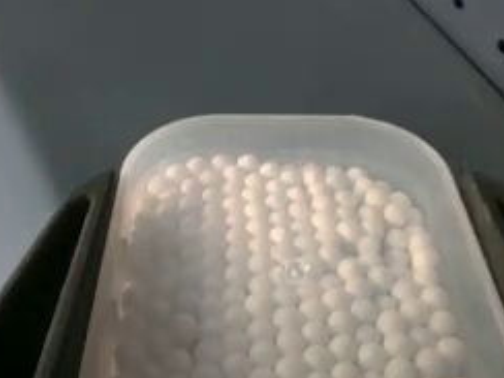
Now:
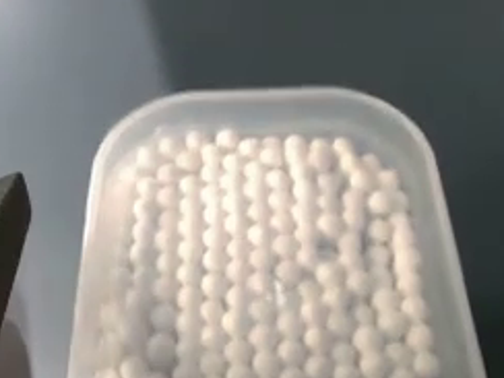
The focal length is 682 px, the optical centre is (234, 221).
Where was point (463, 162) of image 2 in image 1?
hidden
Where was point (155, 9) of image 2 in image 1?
out of view
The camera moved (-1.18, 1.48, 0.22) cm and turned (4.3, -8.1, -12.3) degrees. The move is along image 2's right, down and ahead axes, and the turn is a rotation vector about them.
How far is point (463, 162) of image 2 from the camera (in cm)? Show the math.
In image 1: hidden, so can't triangulate
Estimated depth ≈ 22.6 cm
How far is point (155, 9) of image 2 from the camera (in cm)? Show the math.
In image 1: out of view, so can't triangulate
Estimated depth ≈ 27.2 cm
